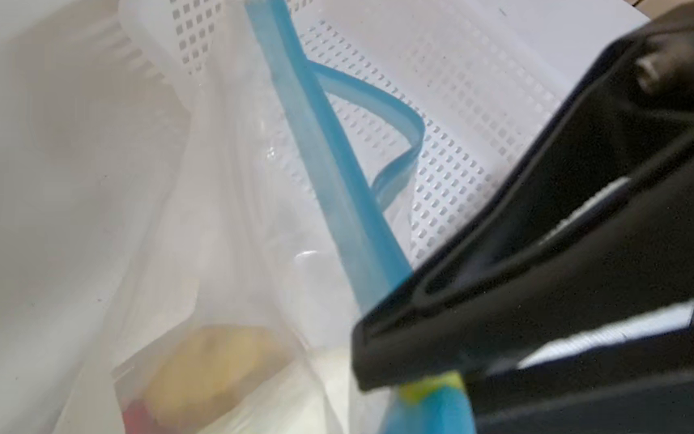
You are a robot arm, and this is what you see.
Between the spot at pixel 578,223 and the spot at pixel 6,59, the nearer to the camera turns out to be the spot at pixel 578,223.
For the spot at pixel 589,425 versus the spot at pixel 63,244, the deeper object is the spot at pixel 63,244.
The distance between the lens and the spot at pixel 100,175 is 17.2 inches.
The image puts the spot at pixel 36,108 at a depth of 17.6 inches.
